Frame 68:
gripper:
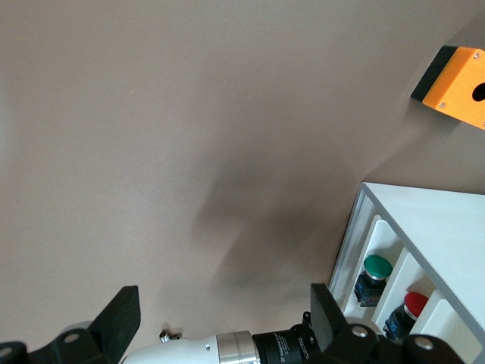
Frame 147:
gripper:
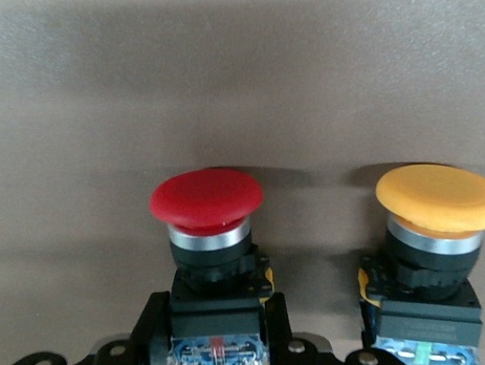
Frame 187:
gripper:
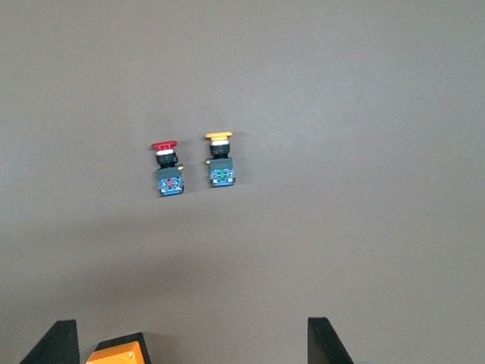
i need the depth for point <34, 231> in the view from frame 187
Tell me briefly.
Point <34, 231> in the view from frame 187 sits about 577mm away.
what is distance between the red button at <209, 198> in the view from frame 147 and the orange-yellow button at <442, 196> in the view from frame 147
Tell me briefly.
73mm
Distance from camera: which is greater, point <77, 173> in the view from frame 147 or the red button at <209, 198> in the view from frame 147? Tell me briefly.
My answer is point <77, 173> in the view from frame 147.
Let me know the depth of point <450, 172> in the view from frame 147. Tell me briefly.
About 136mm from the camera.
